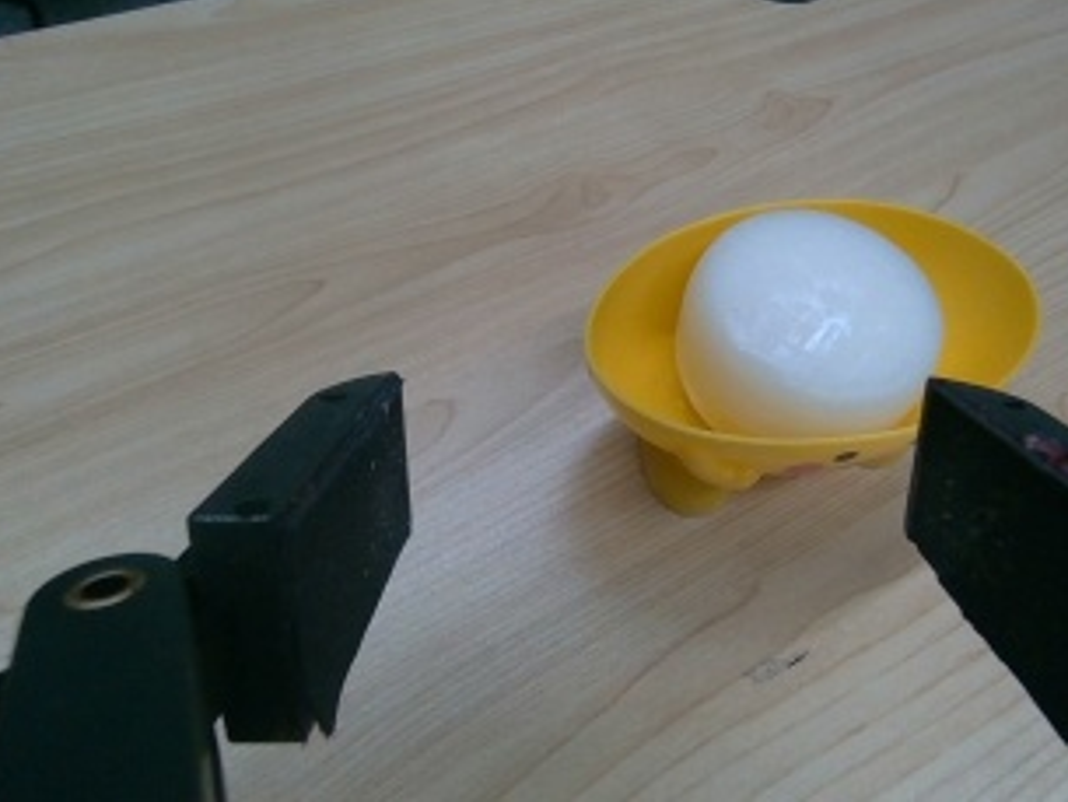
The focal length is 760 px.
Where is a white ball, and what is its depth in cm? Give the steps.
Pixel: (810, 323)
Opposite edges: (681, 323), (940, 323)
Span in pixels = 940 - 681 = 259 px
Actual span ≈ 6.4 cm
Distance from the camera = focal length · actual span / span in pixels = 760 · 6.4 / 259 = 18.8 cm
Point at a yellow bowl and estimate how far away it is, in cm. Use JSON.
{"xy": [705, 464], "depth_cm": 18.5}
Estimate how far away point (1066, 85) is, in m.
0.361
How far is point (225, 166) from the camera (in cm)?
27.9
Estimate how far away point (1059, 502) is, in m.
0.073
